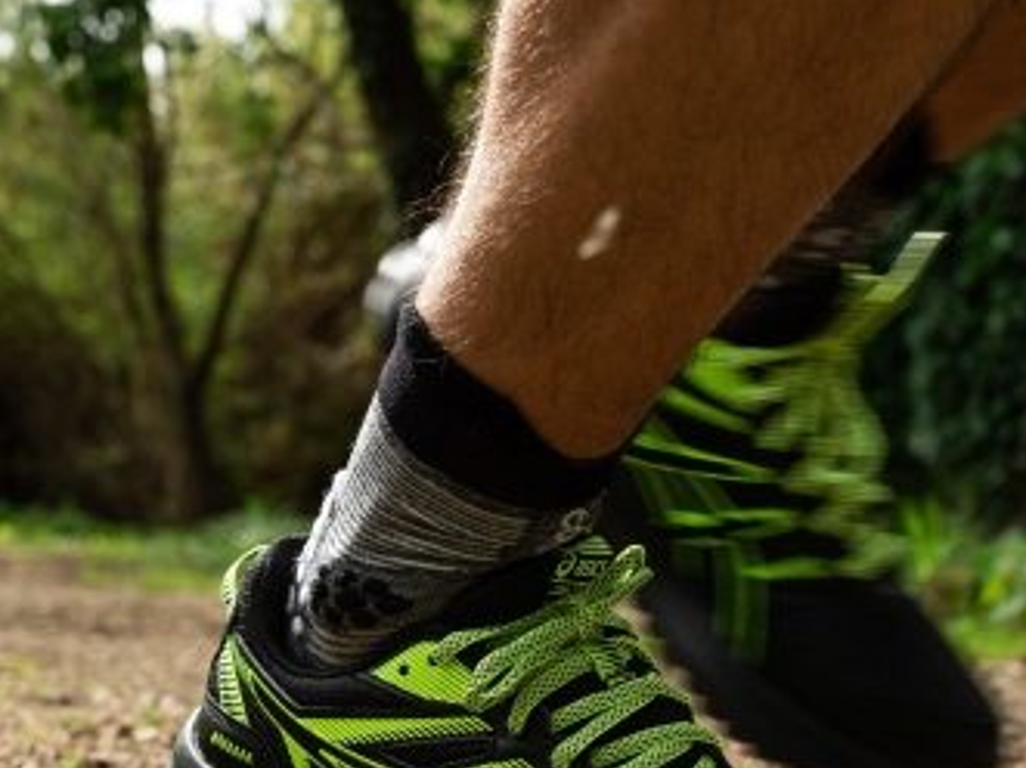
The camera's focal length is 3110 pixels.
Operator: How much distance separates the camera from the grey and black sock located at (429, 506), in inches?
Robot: About 40.0 in.
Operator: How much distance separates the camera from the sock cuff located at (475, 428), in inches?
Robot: About 38.8 in.
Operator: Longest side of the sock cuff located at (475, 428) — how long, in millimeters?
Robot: Probably 75 mm.
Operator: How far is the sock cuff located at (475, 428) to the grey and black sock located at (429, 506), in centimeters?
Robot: Around 4.2 cm.
